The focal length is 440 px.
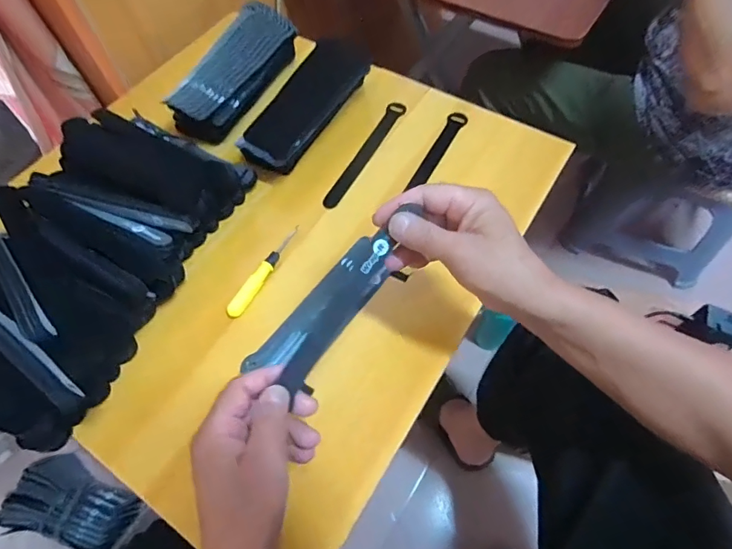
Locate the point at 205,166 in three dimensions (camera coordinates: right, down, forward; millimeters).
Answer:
(-174, -117, 482)

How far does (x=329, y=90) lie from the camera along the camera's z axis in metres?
0.85

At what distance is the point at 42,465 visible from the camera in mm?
788

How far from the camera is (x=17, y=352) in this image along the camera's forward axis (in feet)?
1.20

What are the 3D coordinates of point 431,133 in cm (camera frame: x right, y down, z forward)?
(8.7, -18.7, 58.9)

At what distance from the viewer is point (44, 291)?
1.365ft

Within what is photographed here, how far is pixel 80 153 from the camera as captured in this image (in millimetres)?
507

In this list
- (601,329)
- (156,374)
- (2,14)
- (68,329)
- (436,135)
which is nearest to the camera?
(601,329)

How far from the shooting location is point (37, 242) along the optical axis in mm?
450

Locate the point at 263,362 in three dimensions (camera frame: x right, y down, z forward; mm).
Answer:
(-102, 88, 444)

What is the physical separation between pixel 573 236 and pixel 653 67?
0.45 m

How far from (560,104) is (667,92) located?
14.6 centimetres

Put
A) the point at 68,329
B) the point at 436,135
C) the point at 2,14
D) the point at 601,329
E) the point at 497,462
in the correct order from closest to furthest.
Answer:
the point at 601,329
the point at 68,329
the point at 436,135
the point at 2,14
the point at 497,462

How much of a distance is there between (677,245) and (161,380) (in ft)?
3.31

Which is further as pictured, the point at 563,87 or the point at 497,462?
the point at 497,462

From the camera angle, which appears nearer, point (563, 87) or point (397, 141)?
point (397, 141)

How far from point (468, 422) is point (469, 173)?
448 mm

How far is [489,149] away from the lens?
59.9cm

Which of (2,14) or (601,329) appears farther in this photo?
(2,14)

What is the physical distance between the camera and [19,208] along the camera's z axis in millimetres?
470

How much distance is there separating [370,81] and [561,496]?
22.09 inches

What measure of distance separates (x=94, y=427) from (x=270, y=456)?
0.24 meters

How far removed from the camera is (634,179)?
0.90 meters
